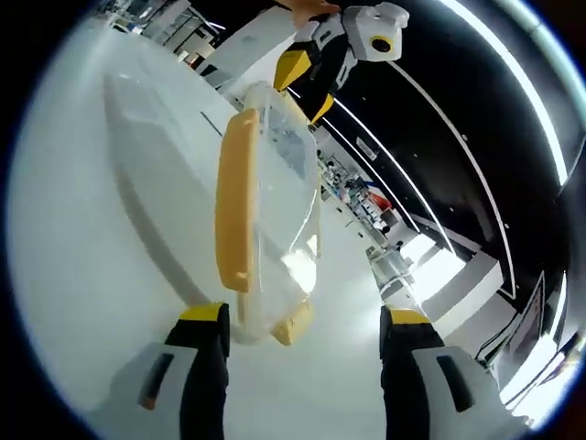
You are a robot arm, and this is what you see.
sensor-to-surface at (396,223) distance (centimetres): 536
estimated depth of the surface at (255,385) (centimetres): 9
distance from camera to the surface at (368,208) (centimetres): 581
